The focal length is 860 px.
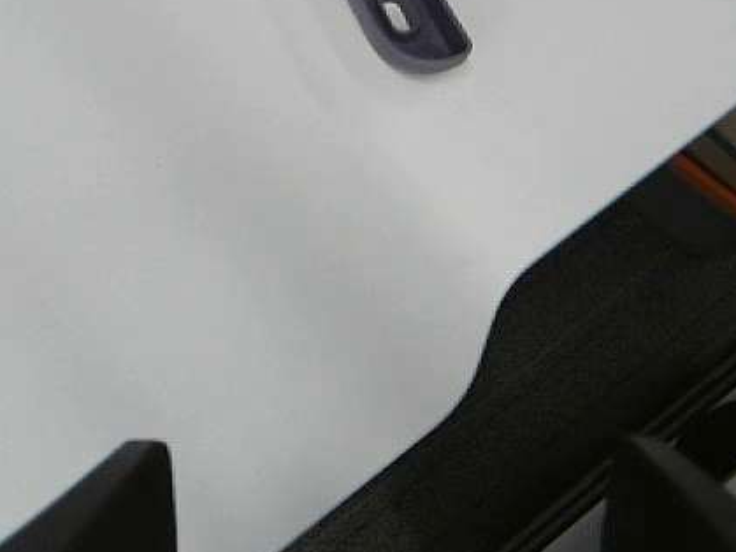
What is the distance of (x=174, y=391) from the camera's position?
30.7 centimetres

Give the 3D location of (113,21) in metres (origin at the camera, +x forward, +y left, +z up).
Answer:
(0.336, 0.097, 0.097)

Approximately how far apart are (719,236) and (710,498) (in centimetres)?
98.2

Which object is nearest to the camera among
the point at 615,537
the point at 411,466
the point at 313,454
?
the point at 615,537

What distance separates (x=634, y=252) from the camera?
42.68 inches

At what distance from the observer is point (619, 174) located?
1.064 feet

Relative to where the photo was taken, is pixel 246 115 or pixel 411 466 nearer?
pixel 246 115

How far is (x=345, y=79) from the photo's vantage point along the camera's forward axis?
331mm

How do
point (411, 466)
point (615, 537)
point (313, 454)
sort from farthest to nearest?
point (411, 466), point (313, 454), point (615, 537)

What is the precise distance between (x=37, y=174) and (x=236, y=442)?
12.3 centimetres

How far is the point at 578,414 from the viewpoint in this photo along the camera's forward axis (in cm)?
104.6

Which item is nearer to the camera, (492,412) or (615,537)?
(615,537)

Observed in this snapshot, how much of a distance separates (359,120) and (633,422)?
0.826m

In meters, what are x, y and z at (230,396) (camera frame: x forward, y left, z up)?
(0.307, 0.048, -0.042)

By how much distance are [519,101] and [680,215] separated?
0.746 metres

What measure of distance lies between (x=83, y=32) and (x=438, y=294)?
0.168 meters

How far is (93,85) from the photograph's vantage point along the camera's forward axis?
330 millimetres

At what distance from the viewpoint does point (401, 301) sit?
0.314m

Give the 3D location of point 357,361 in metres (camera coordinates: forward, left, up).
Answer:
(0.310, 0.004, -0.030)

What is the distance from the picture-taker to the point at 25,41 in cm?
33.4

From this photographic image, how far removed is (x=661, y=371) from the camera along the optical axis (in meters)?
1.062

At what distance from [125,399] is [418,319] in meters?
0.107

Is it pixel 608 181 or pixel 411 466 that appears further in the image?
pixel 411 466
